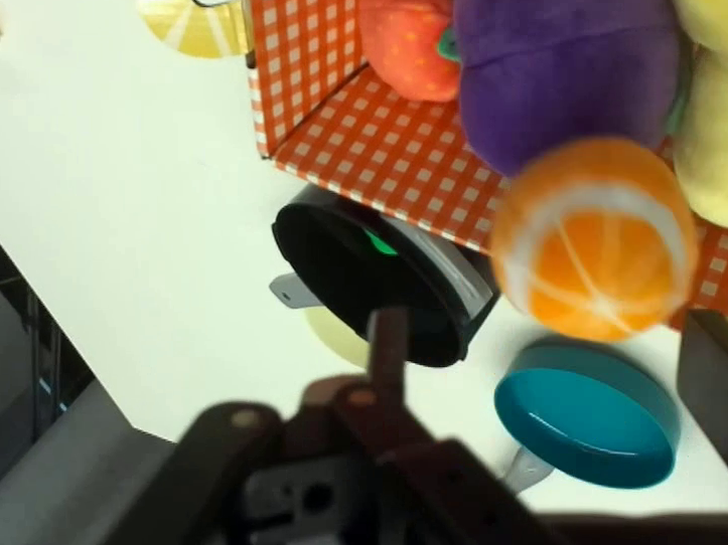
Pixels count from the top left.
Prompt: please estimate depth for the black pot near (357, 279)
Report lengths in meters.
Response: ~0.408 m

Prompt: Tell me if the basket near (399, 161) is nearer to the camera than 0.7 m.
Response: Yes

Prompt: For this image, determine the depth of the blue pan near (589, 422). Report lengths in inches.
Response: ~18.7 in

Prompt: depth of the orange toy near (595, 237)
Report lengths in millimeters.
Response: ~165 mm

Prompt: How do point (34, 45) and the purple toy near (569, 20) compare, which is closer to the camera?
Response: The purple toy near (569, 20)

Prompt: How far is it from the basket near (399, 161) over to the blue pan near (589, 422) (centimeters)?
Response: ~25.7 cm

